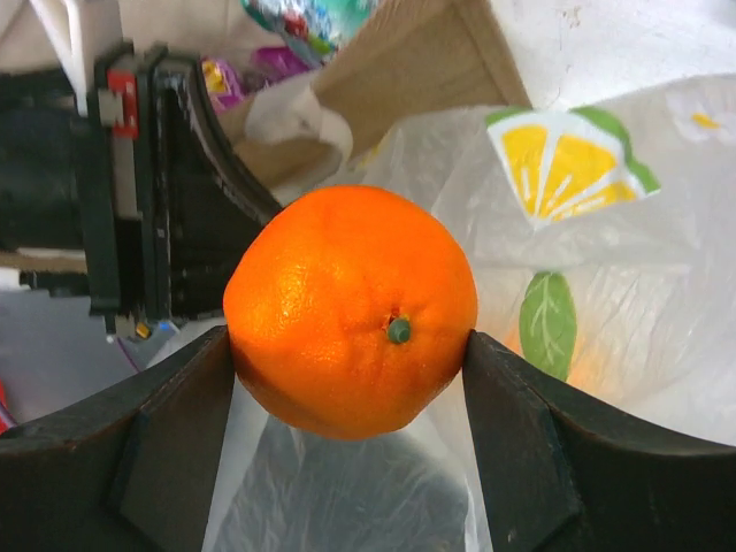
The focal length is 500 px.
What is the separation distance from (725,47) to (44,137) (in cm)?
39.5

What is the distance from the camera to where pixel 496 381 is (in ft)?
0.363

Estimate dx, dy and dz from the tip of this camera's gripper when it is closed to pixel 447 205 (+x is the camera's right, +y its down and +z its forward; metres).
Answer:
(0.038, -0.046, 0.051)

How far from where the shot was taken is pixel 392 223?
0.426 ft

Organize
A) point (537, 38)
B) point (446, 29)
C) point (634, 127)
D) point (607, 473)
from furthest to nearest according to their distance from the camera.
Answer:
point (537, 38), point (446, 29), point (634, 127), point (607, 473)

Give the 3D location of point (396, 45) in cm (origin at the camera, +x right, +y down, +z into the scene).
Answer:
(1.2, -9.8, 21.1)

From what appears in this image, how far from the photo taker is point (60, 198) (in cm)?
16.7

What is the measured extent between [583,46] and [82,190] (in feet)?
1.171

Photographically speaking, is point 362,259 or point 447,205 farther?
point 447,205

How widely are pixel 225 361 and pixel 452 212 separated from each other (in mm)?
110

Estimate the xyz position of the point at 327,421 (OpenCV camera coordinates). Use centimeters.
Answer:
(-1.1, 3.8, 13.1)

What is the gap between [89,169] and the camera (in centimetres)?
15.6

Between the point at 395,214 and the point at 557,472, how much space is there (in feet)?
0.248

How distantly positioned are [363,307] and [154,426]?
0.176ft

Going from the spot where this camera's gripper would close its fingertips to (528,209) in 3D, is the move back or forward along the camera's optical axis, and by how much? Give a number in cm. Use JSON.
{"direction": "forward", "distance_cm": 3.1}

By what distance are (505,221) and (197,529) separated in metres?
0.140

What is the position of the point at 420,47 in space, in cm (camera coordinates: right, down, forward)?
(2.3, -10.1, 22.0)

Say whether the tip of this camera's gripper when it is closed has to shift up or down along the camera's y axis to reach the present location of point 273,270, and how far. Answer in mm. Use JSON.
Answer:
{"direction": "up", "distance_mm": 19}

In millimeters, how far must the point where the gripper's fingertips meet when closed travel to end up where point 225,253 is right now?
82

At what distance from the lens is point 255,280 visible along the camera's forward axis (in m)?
0.128

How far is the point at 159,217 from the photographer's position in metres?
0.177

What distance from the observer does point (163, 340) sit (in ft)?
1.854

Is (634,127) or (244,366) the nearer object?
(244,366)

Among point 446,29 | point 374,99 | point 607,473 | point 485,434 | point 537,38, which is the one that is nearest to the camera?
point 607,473

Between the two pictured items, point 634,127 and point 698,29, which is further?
point 698,29

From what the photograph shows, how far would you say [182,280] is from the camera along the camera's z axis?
7.76 inches

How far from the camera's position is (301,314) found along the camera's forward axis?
12.0 centimetres
